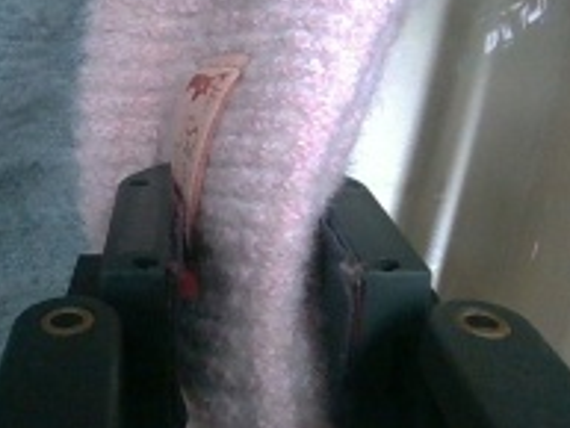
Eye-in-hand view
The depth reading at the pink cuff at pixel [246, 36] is 4 in.
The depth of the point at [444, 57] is 6 in.
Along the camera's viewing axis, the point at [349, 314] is 3 in out.
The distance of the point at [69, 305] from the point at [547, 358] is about 2 in.
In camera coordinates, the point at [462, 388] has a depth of 3 in.
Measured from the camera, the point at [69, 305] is 3 in away.
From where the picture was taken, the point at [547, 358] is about 3 in away.
